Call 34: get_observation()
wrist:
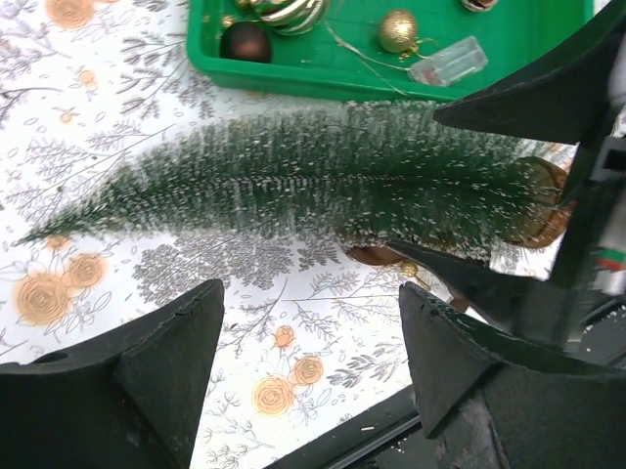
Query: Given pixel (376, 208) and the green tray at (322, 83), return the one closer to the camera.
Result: pixel (376, 208)
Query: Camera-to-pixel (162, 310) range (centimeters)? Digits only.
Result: 10.8
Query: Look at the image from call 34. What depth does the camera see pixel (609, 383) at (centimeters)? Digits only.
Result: 4.4
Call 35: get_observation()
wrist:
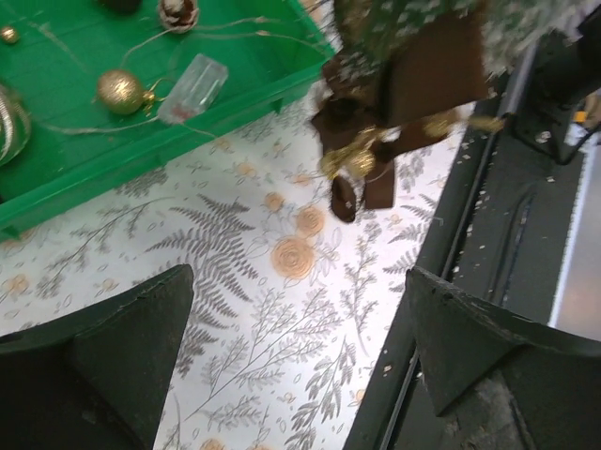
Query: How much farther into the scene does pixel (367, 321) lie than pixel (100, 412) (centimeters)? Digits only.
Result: 26.2
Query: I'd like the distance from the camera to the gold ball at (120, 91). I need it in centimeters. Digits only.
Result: 31.1
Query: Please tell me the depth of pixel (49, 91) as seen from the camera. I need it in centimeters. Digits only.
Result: 32.9
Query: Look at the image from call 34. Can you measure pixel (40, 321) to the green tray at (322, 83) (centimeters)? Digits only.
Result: 31.8
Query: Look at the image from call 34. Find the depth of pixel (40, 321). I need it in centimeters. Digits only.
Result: 32.7
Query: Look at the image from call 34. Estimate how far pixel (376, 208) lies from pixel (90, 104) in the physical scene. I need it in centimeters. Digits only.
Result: 27.7
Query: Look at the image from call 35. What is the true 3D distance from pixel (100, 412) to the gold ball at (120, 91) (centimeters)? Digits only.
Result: 29.9
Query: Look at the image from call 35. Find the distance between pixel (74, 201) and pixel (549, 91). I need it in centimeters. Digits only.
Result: 54.4
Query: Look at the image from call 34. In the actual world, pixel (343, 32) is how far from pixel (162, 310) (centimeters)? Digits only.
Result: 36.6
